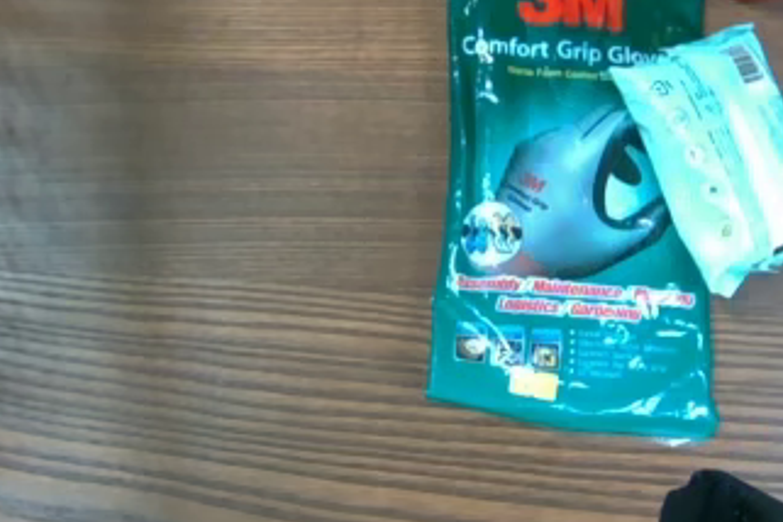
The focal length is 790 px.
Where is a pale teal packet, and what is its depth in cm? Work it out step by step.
Location: (703, 98)
Edges: (680, 47), (775, 269)
Span in the image = √((775 − 680)² + (269 − 47)²) = 241 px
True span ≈ 11.6 cm
Distance = focal length × true span ÷ span in the image = 790 × 11.6 ÷ 241 = 38.0 cm
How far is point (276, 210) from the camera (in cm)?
42.0
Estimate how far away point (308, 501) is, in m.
0.385
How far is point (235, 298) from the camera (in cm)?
41.1
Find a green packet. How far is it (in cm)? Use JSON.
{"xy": [574, 308], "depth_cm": 37.9}
